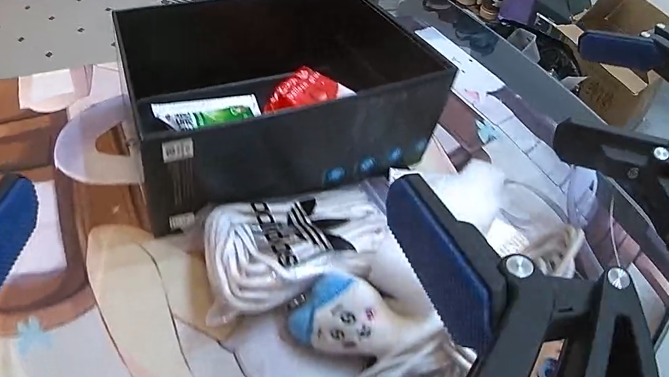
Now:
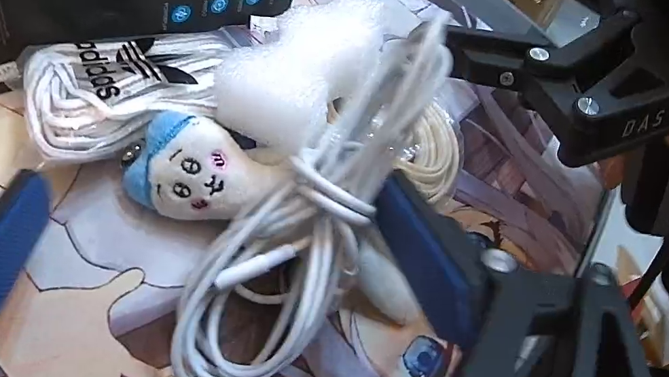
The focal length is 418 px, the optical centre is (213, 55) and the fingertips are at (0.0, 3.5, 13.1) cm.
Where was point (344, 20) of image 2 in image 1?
[477, 194]
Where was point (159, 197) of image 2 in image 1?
[318, 338]
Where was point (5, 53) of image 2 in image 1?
[186, 206]
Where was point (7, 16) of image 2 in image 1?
[195, 182]
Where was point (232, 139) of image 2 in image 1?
[379, 296]
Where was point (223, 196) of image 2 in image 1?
[370, 340]
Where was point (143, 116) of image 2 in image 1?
[313, 276]
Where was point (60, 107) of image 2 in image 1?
[246, 269]
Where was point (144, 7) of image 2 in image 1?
[307, 174]
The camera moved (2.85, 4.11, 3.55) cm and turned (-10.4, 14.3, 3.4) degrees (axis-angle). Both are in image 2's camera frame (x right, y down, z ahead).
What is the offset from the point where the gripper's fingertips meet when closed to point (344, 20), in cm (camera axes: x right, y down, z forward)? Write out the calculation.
In image 1: (477, 194)
Lens distortion: too large to triangulate
Depth ≈ 15.8 cm
Right of the camera ≈ 5.1 cm
Down from the camera ≈ -1.4 cm
From the fingertips = (right, down, depth) - fingertips = (5.1, -1.4, 15.8) - (0.0, 3.5, 13.1) = (5.1, -4.9, 2.7) cm
Would closing now pinch that exact spot? no
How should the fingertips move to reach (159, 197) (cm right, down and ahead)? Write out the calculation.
In image 1: (318, 338)
Lens distortion: too large to triangulate
Depth ≈ 12.9 cm
Right of the camera ≈ -1.7 cm
Down from the camera ≈ 4.6 cm
From the fingertips = (right, down, depth) - fingertips = (-1.7, 4.6, 12.9) - (0.0, 3.5, 13.1) = (-1.7, 1.1, -0.2) cm
Would closing now pinch that exact spot? maybe
